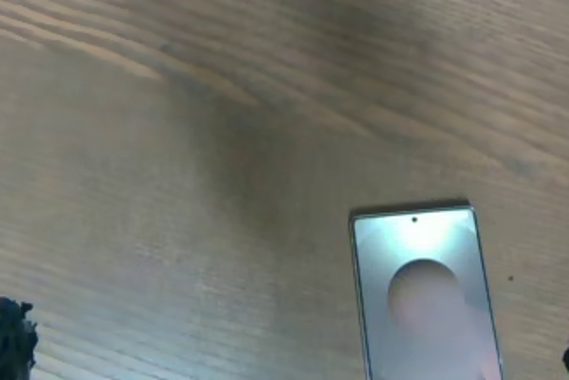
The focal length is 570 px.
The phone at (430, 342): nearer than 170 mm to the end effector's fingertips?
nope
